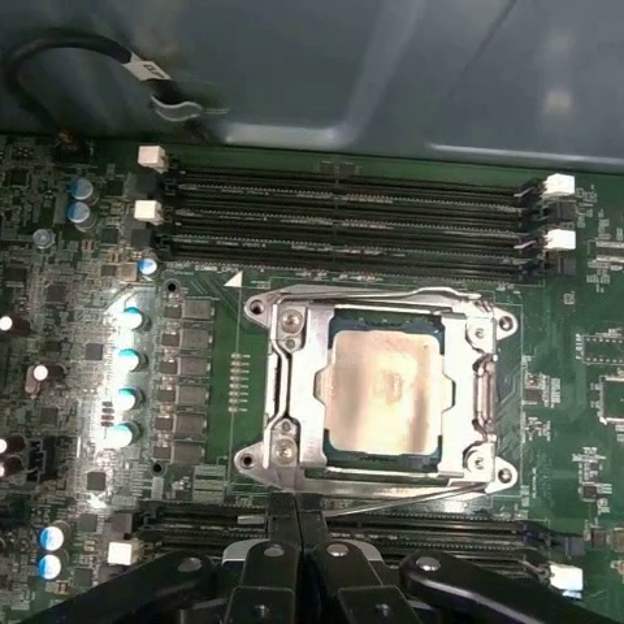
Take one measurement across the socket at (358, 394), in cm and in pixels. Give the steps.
Real size ≈ 8.2 cm
Endpoints: (265, 394), (492, 396)
Size in the image = √((492 - 265)² + (396 - 394)²) = 227 px
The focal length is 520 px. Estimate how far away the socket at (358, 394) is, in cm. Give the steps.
Distance from the camera = focal length × real size / size in the image = 520 × 8.2 / 227 = 18.8 cm
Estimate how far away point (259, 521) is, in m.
0.178
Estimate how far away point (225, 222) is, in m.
0.193
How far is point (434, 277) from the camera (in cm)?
19.5
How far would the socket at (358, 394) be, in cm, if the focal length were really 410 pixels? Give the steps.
Distance from the camera = focal length × real size / size in the image = 410 × 8.2 / 227 = 14.8 cm
